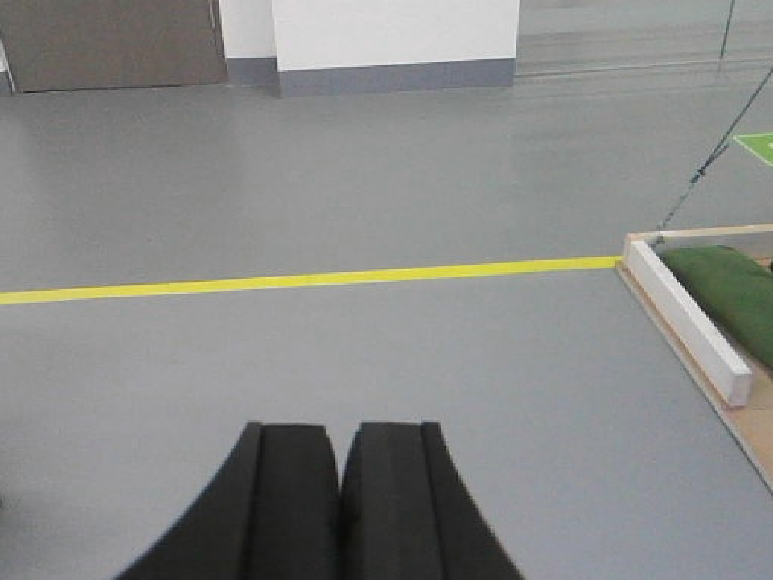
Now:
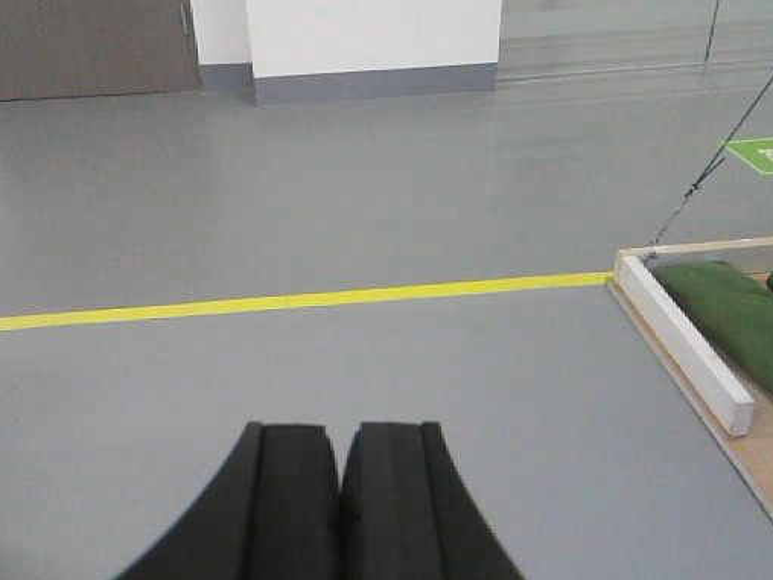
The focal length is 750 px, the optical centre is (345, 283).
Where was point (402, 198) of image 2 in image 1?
[420, 186]
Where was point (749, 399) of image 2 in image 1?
[747, 372]
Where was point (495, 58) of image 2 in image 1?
[513, 54]
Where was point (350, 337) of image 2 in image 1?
[369, 313]
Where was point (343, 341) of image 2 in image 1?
[361, 317]
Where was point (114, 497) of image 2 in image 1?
[147, 451]
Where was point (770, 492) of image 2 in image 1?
[765, 457]
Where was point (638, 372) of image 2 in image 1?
[643, 348]
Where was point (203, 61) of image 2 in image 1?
[229, 55]
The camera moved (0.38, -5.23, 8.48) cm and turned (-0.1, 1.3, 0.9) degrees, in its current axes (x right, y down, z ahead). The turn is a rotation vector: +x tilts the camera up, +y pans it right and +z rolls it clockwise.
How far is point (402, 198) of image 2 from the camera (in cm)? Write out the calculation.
Match in image 1: (420, 186)
Lens distortion: small
Without the rotation = (420, 186) rotated by (0.1, -1.3, -0.9) degrees = (401, 184)
Shift in y = 184 - 198 = -14 px
Pixels from centre = 184 - 283 = -99 px
Depth = (focal length * move down - pixels from centre * move ahead) / shift = (750 * (-5.23) - (-99) * 8.48) / (-14) = (-3922.5 - (-839.52)) / (-14) = -3082.98 / (-14) = 220.2 cm
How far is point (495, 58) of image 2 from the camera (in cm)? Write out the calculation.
Match in image 1: (513, 54)
Lens distortion: small
Without the rotation = (513, 54) rotated by (0.1, -1.3, -0.9) degrees = (492, 51)
Shift in y = 51 - 58 = -7 px, too small to triangulate
Depth ≈ 292.6 cm
